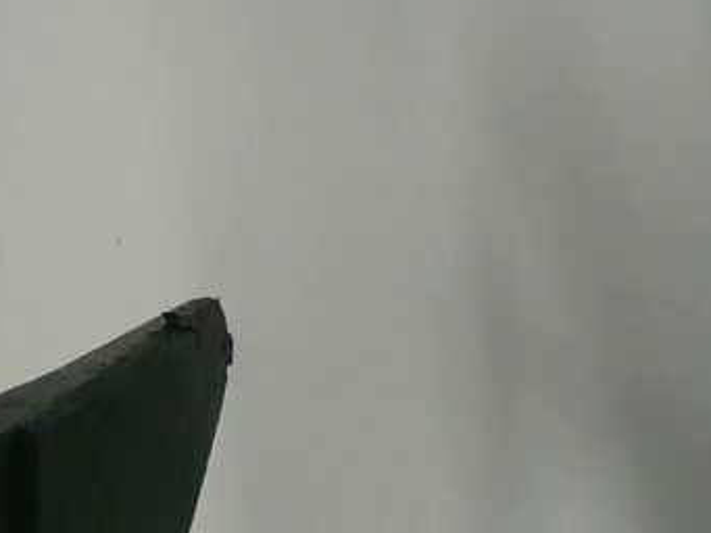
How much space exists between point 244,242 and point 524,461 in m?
0.125

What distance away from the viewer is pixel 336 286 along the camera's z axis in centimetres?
29.8

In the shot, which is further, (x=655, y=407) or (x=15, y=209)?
(x=15, y=209)

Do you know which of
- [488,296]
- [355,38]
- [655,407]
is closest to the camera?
[655,407]

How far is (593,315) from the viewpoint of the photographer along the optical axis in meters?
0.252

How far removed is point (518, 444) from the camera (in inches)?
10.17

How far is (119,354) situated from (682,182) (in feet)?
0.578

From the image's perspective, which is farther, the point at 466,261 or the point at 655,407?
the point at 466,261

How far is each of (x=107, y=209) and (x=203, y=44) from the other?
0.072 meters

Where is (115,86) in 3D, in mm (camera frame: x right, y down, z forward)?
(-92, -71, 365)

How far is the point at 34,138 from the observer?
15.14 inches

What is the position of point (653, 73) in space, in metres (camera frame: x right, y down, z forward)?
(0.087, -0.056, 0.252)

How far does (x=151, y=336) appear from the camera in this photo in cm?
12.9

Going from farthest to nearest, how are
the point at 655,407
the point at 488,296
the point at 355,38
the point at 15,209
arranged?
the point at 15,209 > the point at 355,38 > the point at 488,296 > the point at 655,407

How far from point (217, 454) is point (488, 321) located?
4.16 inches

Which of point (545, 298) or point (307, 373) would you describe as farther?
point (307, 373)

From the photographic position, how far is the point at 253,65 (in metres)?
0.331

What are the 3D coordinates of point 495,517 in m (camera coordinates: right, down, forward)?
(0.040, 0.071, 0.259)

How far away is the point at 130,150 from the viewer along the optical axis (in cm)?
35.6

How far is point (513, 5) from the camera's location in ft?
0.917

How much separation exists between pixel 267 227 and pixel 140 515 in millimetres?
201

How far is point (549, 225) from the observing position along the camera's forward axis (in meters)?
0.263

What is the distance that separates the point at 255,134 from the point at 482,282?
0.345 ft
